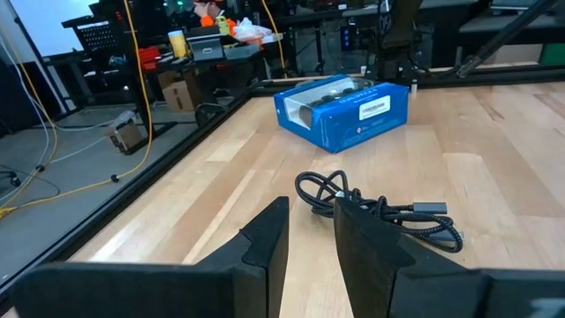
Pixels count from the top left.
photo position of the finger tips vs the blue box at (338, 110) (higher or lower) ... Lower.
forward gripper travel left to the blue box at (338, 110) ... 0.35m.
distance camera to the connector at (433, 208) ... 0.26m.
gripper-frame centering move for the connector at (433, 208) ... Right: 0.12m, down: 0.07m.
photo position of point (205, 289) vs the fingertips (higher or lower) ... Lower.
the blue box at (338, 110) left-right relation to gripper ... Right.
